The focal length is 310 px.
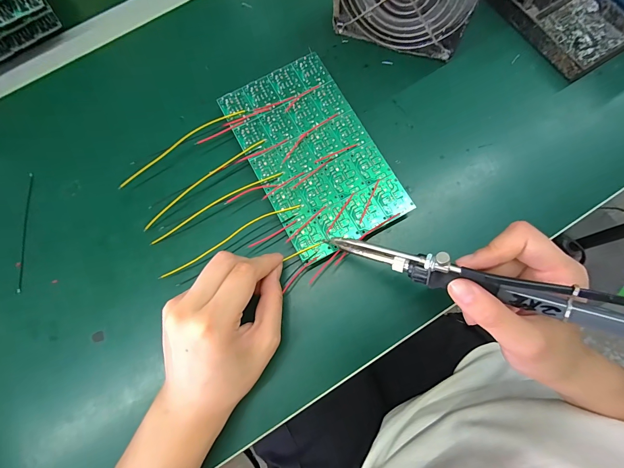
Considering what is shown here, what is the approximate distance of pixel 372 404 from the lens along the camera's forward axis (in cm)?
36.7

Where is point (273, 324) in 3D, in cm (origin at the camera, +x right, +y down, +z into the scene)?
(-2.6, 6.3, 21.6)

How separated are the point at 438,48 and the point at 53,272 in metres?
0.398

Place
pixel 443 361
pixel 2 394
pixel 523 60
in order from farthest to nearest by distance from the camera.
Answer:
1. pixel 443 361
2. pixel 523 60
3. pixel 2 394

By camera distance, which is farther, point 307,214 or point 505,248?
point 307,214

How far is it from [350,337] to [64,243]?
25.7 cm

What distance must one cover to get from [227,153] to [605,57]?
34.9 cm

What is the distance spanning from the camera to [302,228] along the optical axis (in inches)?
9.90

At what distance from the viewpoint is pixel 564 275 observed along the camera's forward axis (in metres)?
0.180

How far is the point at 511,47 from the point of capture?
0.298 meters

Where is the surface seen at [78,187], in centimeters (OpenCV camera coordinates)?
(-21.2, -4.2, 28.1)

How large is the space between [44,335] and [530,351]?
35.2 centimetres

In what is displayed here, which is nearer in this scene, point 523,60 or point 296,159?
point 296,159

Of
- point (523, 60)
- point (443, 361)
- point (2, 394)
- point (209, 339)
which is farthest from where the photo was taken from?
point (443, 361)

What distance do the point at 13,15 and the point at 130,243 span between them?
0.767 ft

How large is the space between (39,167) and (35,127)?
0.211ft

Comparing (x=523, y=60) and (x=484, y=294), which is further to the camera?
(x=523, y=60)

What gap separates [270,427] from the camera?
22.6cm

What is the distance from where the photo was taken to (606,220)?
0.971 metres

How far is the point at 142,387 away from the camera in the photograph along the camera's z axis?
25.6 cm

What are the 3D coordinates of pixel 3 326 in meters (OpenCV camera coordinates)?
(-0.256, 0.076, 0.258)

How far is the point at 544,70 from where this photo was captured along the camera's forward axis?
0.966 ft

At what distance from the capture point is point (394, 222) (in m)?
0.256
